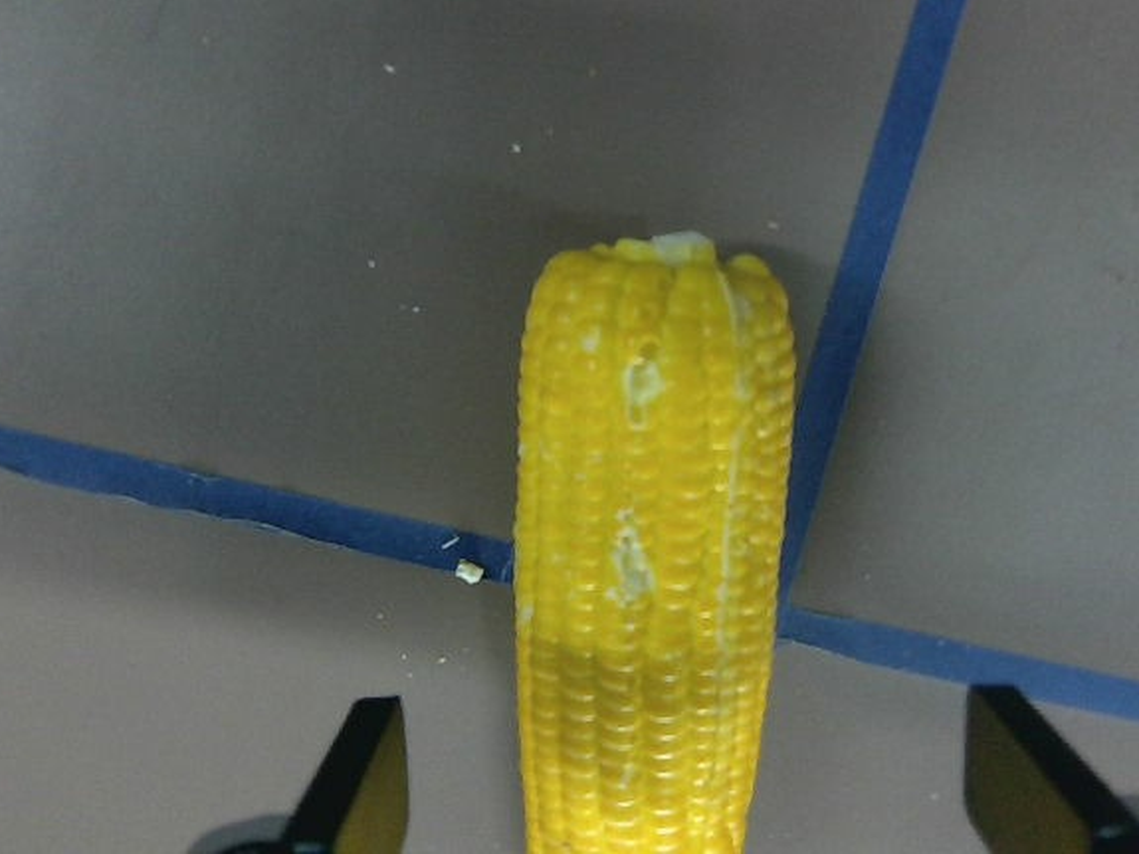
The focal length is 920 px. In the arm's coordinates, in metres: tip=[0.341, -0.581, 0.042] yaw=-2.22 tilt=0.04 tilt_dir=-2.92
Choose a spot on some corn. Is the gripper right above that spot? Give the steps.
Corn: pixel (656, 347)
Going straight down, the gripper lands at: (677, 706)
Error right in the picture ≈ -0.003 m
Error up in the picture ≈ 0.064 m
Picture right, in the arm's axes = (cos(yaw), sin(yaw)) = (cos(-2.22), sin(-2.22)) = (-0.605, -0.797)
Picture up, in the arm's axes = (-sin(yaw), cos(yaw)) = (0.797, -0.605)
Move = error right × picture right + error up × picture up = -0.003 × (-0.605, -0.797) + 0.064 × (0.797, -0.605) = (0.053, -0.036) m
Goal = tip + move = (0.341, -0.581) + (0.053, -0.036) = (0.394, -0.617) m
Length of the move = √(0.053² + (-0.036)²) = 0.064 m
Lined up (within 0.02 m)? 0.064 ≥ 0.02, so no
